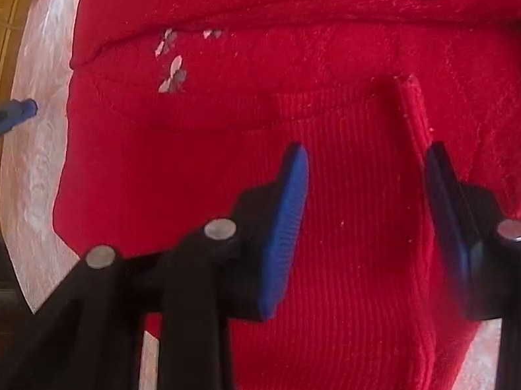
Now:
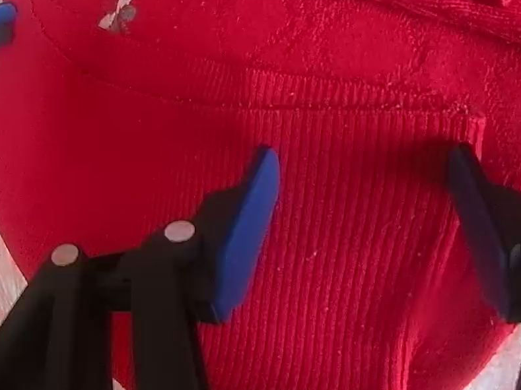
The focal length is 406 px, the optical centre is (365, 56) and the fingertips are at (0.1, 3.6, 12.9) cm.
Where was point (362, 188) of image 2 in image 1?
[369, 163]
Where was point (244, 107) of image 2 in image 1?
[276, 124]
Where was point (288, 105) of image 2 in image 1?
[307, 114]
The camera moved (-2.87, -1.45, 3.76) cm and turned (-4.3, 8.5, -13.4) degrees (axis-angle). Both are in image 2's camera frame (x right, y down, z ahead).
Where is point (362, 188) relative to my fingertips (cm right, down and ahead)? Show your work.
Match in image 1: (369, 163)
Lens distortion: small
Corrected for the turn = (369, 163) rotated by (4.3, -8.5, 13.4) degrees = (288, 123)
Disparity in x = 288 − 362 = -74 px
Pixels from centre = 288 − 365 = -77 px
Depth = (focal length × move right − pixels from centre × move ahead) ÷ disparity = (406 × (-2.87) − (-77) × 3.76) ÷ (-74) = (-1165.22 − (-289.52)) ÷ (-74) = -875.7 ÷ (-74) = 11.8 cm
Right of the camera = (x − centre x) × depth ÷ focal length = (362 − 365) × 11.8 ÷ 406 = -0.1 cm
Down from the camera = (y − centre y) × depth ÷ focal length = (188 − 56) × 11.8 ÷ 406 = 3.8 cm
From the fingertips = (right, down, depth) − fingertips = (-0.1, 3.8, 11.8) − (0.1, 3.6, 12.9) = (-0.2, 0.2, -1.1) cm
Would the fingertips close on that exact spot? yes
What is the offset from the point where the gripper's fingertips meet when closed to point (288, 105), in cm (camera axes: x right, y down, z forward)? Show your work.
Match in image 1: (307, 114)
Lens distortion: small
Corrected for the turn = (307, 114) rotated by (4.3, -8.5, 13.4) degrees = (236, 62)
Disparity in x = 236 − 288 = -52 px
Pixels from centre = 236 − 365 = -129 px
Depth = (focal length × move right − pixels from centre × move ahead) ÷ disparity = (406 × (-2.87) − (-129) × 3.76) ÷ (-52) = (-1165.22 − (-485.04)) ÷ (-52) = -680.18 ÷ (-52) = 13.1 cm
Right of the camera = (x − centre x) × depth ÷ focal length = (288 − 365) × 13.1 ÷ 406 = -2.5 cm
Down from the camera = (y − centre y) × depth ÷ focal length = (105 − 56) × 13.1 ÷ 406 = 1.6 cm
From the fingertips = (right, down, depth) − fingertips = (-2.5, 1.6, 13.1) − (0.1, 3.6, 12.9) = (-2.6, -2.0, 0.2) cm
Would the fingertips close on that exact spot? no
